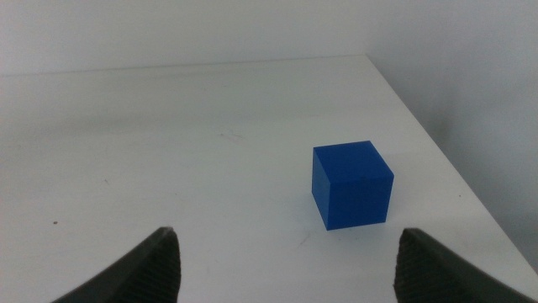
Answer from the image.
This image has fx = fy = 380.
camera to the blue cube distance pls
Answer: The depth is 28.6 centimeters.
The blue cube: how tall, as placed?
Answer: Its top is 5.2 centimeters up.
